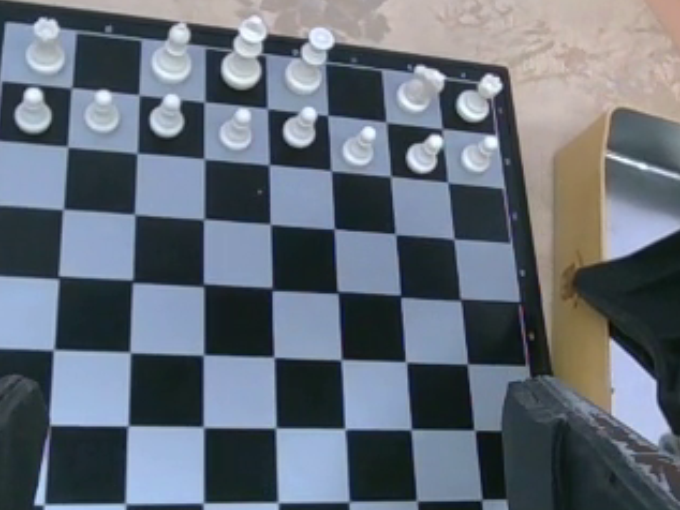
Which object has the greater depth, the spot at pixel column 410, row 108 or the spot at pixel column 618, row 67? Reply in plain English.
Comparing the spot at pixel column 410, row 108 with the spot at pixel column 618, row 67, the object at greater depth is the spot at pixel column 618, row 67.
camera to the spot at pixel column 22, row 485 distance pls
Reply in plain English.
The camera is separated from the spot at pixel column 22, row 485 by 13.6 centimeters.
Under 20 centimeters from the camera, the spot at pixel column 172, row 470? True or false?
False.
